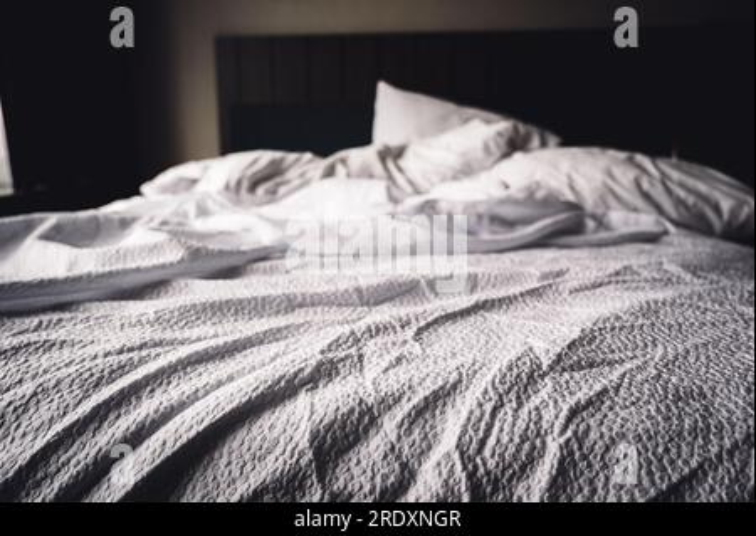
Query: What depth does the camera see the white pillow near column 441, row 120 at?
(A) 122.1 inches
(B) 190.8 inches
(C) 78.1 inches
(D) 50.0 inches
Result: (C)
